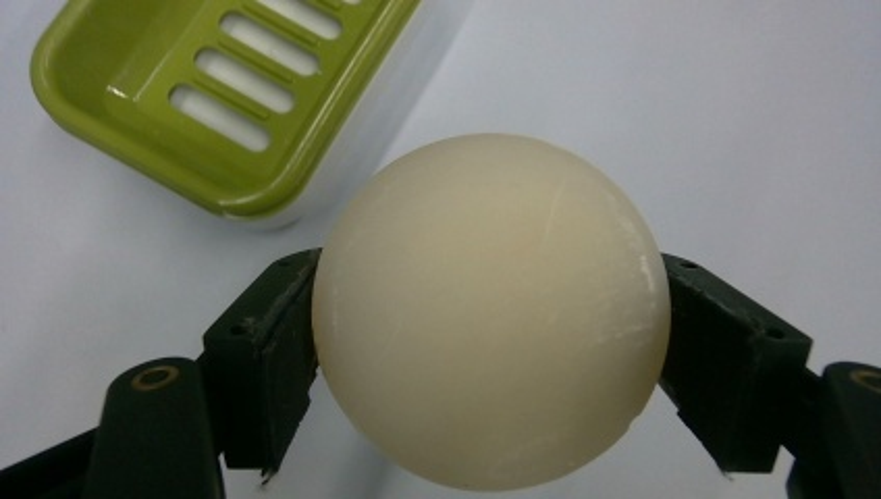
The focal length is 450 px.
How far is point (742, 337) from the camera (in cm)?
6.8
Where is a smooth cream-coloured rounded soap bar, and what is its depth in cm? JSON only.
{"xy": [491, 302], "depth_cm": 7.3}
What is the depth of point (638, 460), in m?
0.17
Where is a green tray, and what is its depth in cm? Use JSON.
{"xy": [208, 88], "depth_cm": 17.1}
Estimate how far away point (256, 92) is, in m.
0.17
